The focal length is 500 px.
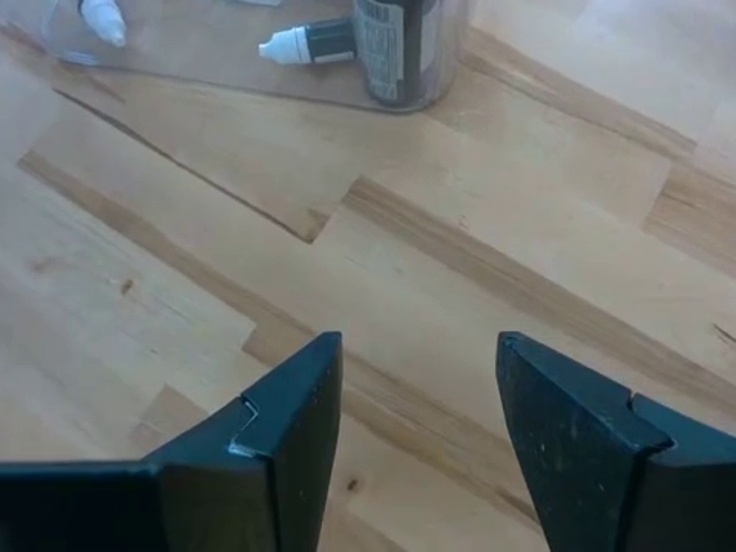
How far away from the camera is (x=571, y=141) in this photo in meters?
0.24

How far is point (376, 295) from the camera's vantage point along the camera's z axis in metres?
0.23

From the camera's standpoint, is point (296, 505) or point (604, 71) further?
point (604, 71)

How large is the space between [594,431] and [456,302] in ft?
0.53

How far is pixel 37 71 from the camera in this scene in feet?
0.90

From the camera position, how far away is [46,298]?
0.24 meters

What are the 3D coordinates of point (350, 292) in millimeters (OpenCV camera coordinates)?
(-8, 7, 233)

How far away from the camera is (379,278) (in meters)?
0.23

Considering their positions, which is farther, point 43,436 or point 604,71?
point 604,71

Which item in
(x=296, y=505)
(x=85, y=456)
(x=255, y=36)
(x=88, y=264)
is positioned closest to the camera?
(x=296, y=505)

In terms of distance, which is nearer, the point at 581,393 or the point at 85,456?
the point at 581,393

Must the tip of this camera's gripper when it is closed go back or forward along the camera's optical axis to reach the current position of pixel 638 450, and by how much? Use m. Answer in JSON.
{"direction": "back", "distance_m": 0.051}

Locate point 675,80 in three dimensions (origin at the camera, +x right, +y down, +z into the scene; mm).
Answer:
(157, -100, 249)

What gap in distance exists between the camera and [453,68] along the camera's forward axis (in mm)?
251

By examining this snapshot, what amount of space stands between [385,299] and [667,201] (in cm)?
14.3

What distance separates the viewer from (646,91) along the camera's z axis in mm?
249

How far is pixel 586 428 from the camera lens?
0.225 feet

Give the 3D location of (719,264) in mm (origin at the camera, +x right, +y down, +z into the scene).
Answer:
(163, -5, 225)

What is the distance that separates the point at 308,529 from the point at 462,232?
0.18 meters

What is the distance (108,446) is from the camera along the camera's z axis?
222 millimetres

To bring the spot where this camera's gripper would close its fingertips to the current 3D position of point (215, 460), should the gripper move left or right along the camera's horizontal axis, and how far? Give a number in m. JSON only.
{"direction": "left", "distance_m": 0.031}

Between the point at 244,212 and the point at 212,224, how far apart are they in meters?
0.02

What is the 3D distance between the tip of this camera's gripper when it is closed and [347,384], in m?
0.12

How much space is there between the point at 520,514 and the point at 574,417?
0.16m

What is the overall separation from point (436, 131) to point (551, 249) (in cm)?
8.1

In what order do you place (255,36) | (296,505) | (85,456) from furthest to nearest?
(255,36), (85,456), (296,505)

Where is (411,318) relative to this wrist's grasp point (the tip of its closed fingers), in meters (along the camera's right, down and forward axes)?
(0.006, 0.001, 0.119)
